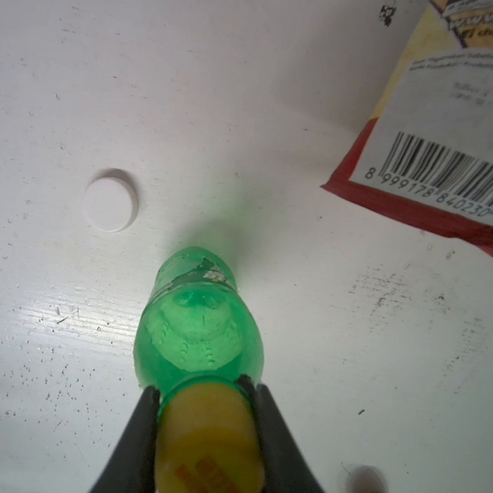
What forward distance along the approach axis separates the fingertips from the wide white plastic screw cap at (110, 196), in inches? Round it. 5 in.
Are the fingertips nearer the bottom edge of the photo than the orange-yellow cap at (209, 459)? No.
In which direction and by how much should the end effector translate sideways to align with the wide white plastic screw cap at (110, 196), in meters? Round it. 0.07 m to the left.
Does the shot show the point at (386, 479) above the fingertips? No.
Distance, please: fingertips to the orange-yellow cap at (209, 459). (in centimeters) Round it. 3 cm.
